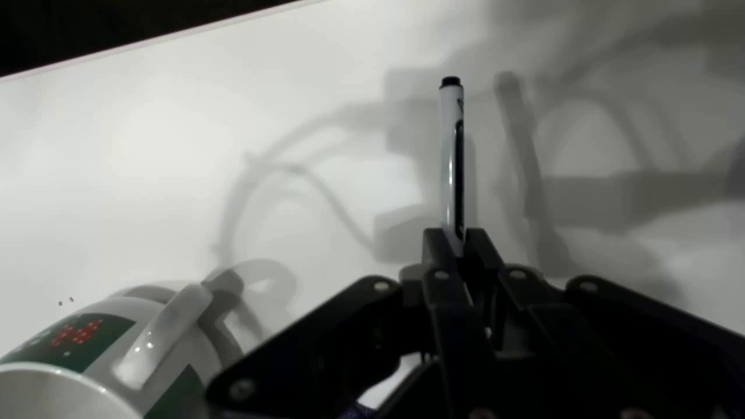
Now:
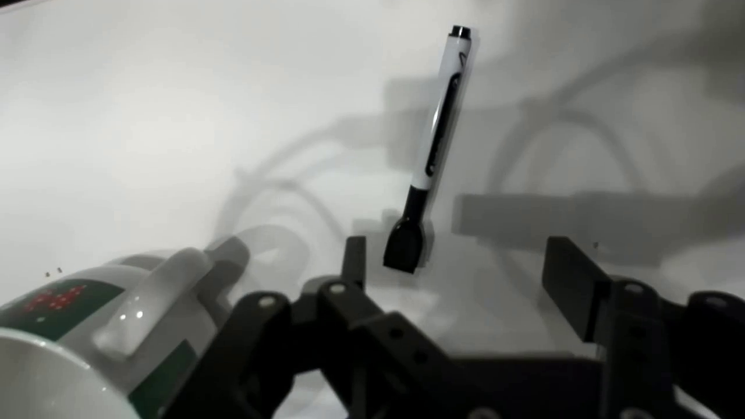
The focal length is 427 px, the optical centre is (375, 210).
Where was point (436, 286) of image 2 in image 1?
hidden
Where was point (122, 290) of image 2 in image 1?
[133, 322]
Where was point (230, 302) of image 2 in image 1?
[227, 326]
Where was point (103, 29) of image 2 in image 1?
[110, 93]
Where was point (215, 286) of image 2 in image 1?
[212, 312]
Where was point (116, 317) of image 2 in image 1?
[132, 349]
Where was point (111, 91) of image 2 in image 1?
[117, 145]
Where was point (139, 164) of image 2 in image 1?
[143, 207]
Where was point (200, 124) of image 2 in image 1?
[198, 173]
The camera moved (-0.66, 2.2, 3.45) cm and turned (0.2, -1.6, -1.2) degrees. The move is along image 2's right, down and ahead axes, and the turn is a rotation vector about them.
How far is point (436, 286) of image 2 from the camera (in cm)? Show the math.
Match in image 1: hidden, so can't triangulate
Depth ≈ 23.6 cm
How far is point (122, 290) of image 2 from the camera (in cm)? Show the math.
Match in image 1: (133, 322)
Lens distortion: small
Corrected for the turn = (133, 322) rotated by (-0.2, 1.6, 1.2) degrees = (146, 317)
Disparity in y = 317 - 290 = 27 px
Pixels from centre = 317 - 210 = 107 px
Depth = (focal length × move down - pixels from centre × move ahead) / disparity = (427 × 2.2 - 107 × 3.45) / 27 = (939.4 - 369.15) / 27 = 570.25 / 27 = 21.1 cm
